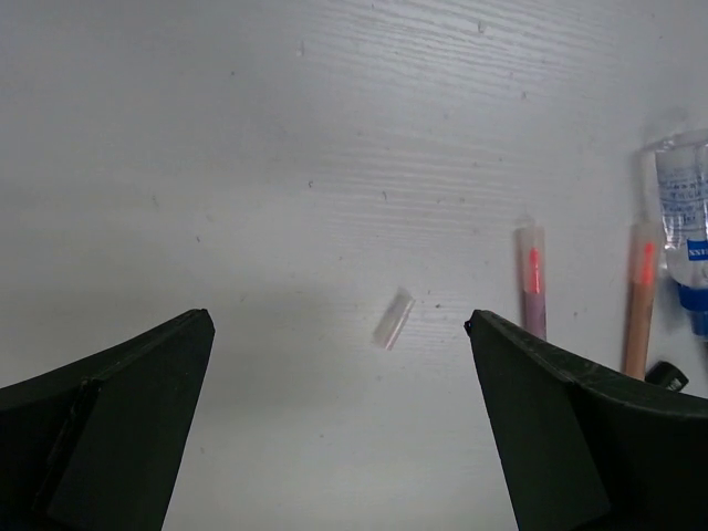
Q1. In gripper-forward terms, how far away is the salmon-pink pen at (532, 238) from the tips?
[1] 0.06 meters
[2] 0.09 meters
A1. 2

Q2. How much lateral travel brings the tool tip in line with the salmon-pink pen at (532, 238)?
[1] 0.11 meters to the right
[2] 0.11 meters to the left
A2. 1

